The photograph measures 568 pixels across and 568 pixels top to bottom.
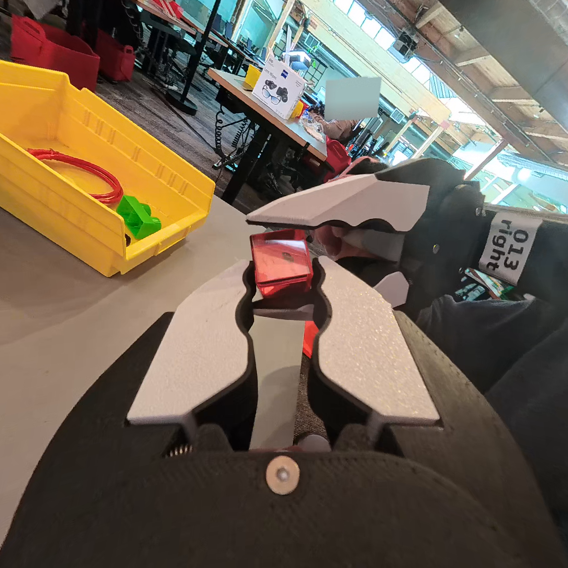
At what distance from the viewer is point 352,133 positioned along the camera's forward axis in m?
2.832

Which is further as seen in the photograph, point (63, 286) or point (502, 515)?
point (63, 286)

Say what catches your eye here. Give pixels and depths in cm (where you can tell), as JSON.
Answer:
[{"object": "grey table", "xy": [26, 328], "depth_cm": 25.9}, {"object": "yellow bin", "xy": [72, 204], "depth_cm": 28.8}, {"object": "green block", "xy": [138, 216], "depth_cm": 40.3}, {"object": "red wire coil", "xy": [80, 171]}, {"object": "red cube", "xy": [281, 264], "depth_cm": 11.9}]

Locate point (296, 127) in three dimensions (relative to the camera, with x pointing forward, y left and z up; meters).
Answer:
(1.713, -0.079, 0.972)

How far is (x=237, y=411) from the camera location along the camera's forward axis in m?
0.072

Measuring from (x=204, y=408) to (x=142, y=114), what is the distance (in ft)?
10.437

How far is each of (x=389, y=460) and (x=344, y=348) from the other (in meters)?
0.031

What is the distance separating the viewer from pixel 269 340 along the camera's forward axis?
42.5cm

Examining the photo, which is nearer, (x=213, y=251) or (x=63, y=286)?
(x=63, y=286)

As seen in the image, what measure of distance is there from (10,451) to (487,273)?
1.180 feet

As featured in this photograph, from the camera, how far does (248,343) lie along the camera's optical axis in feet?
0.264

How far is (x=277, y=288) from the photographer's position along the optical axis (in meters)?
0.124

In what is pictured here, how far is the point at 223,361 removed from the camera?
0.075m

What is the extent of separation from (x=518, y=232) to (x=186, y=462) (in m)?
0.201

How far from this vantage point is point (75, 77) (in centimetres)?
207.8

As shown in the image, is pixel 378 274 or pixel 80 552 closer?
pixel 80 552

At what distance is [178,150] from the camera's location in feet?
7.998

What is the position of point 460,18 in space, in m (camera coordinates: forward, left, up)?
(3.127, -2.003, 3.017)
